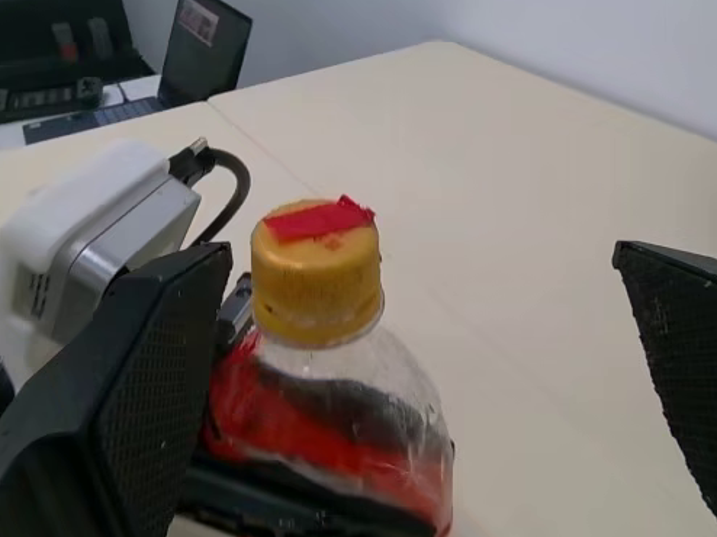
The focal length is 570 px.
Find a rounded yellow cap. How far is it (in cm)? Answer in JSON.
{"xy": [318, 298], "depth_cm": 11.1}
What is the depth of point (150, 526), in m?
0.07
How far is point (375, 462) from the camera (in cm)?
13.1
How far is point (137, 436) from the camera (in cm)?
6.5
